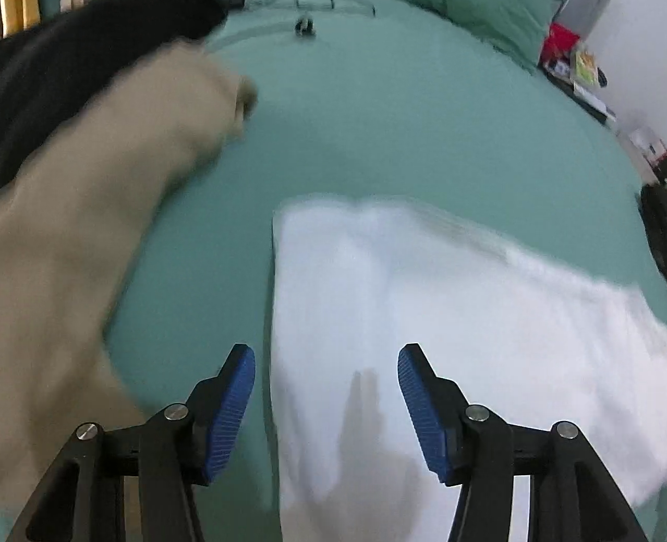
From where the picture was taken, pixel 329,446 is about 13.3 centimeters away.
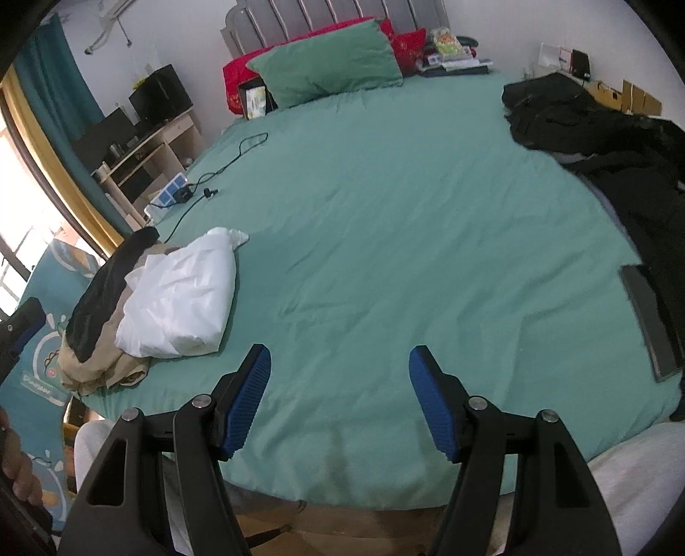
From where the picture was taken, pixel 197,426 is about 6.1 centimeters away.
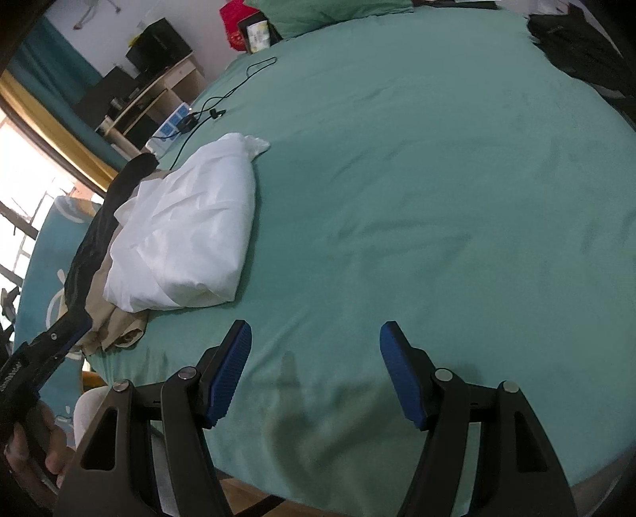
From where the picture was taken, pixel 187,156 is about 44.3 centimeters away.
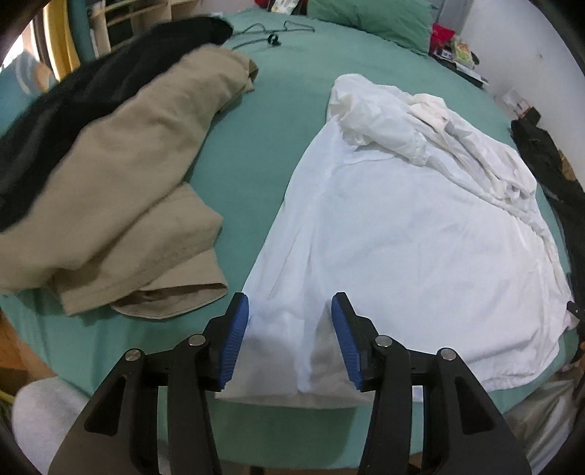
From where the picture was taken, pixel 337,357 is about 11.5 centimeters away.
